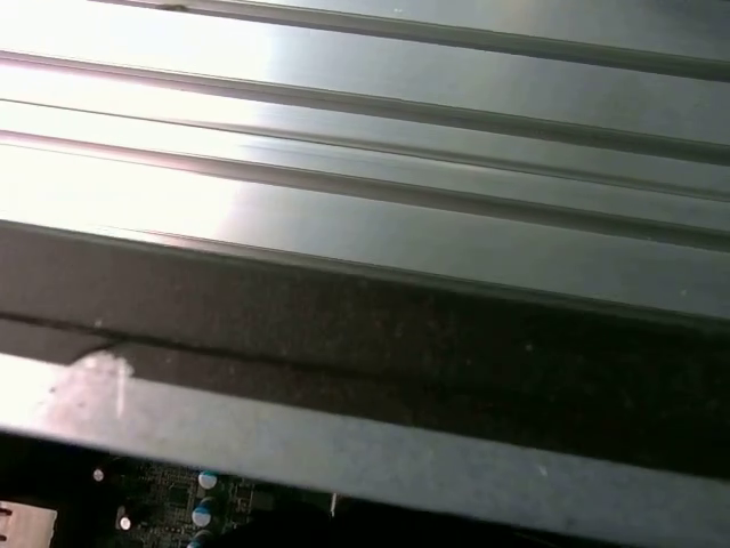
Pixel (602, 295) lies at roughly 8.0 in from the camera.
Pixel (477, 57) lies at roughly 8.5 in from the camera.
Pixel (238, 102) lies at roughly 8.8 in from the camera.
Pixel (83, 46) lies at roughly 8.9 in from the camera.
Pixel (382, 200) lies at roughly 8.6 in from the camera.
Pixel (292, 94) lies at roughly 8.7 in from the camera.
